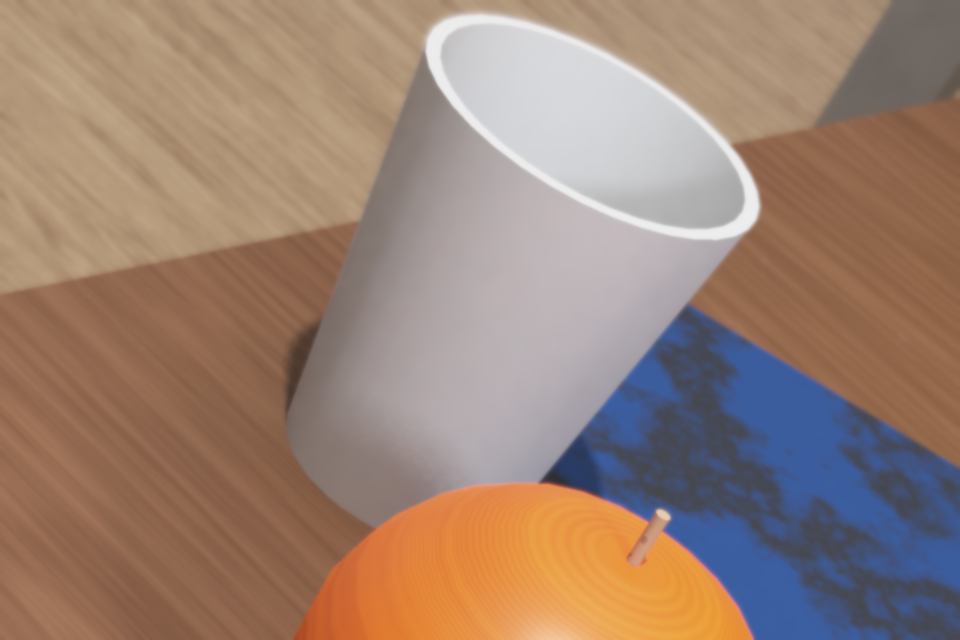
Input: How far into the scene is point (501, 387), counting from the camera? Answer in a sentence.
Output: From where the picture was taken, point (501, 387) is about 50.3 cm away.
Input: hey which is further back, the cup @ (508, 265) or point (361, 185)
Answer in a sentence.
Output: Looking at the cup @ (508, 265) and point (361, 185), the one further back is point (361, 185).
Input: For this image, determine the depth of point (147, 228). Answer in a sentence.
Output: Looking through the camera, point (147, 228) is about 240.6 cm away.
